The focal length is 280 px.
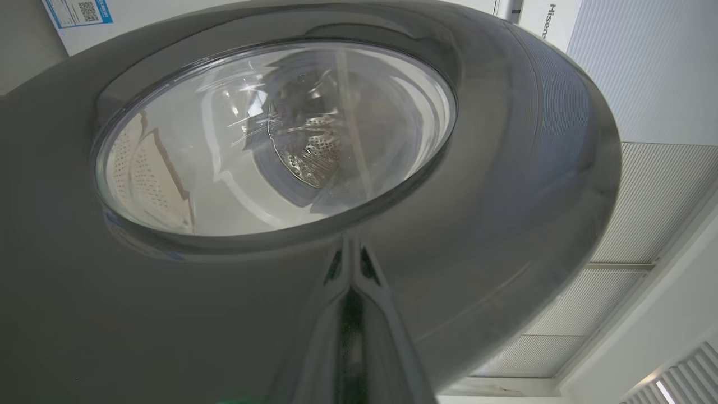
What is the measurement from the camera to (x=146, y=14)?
1.256 ft

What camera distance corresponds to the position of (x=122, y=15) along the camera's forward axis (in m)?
0.386
